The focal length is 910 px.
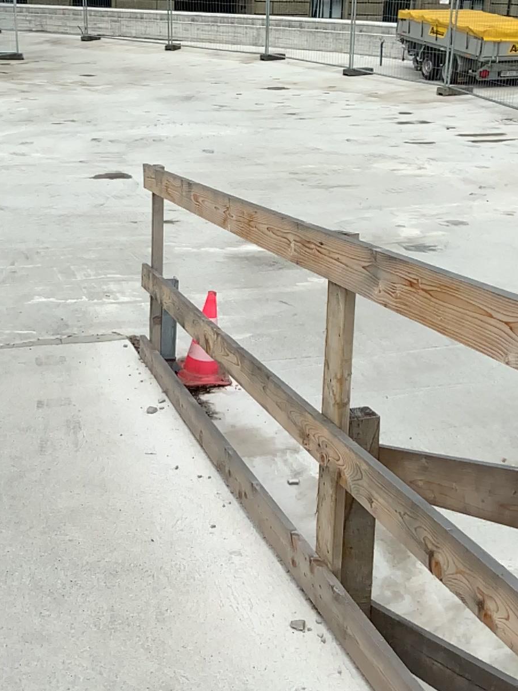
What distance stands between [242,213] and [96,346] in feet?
7.15

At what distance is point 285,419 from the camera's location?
264cm

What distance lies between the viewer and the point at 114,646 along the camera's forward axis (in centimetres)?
247

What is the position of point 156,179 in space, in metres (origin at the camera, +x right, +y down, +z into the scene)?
(-0.44, -0.72, 3.93)

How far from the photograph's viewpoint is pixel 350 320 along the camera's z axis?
2.35 meters

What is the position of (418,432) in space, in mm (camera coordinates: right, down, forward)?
(776, 420, 4563)

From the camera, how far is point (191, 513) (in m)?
3.21

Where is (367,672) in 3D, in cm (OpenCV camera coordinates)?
(26, 78, 227)

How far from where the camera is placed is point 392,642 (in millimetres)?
2353

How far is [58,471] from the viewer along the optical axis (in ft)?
11.5

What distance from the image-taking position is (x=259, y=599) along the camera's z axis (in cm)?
271

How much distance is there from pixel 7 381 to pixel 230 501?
166 centimetres

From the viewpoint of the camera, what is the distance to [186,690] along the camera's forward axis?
2.31 m

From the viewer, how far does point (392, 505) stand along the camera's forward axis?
2.10 m
